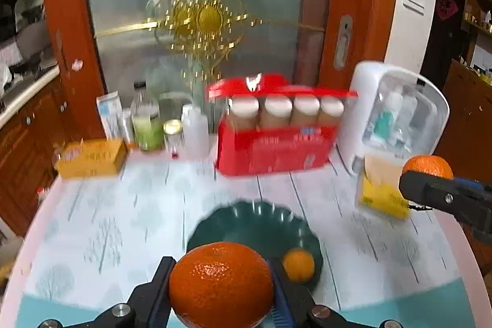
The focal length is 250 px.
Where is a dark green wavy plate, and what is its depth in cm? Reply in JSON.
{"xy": [269, 229], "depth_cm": 47.9}
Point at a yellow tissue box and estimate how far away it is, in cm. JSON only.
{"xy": [87, 159], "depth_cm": 57.5}
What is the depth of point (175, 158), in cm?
63.9
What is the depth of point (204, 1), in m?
0.451
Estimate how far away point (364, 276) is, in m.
0.406
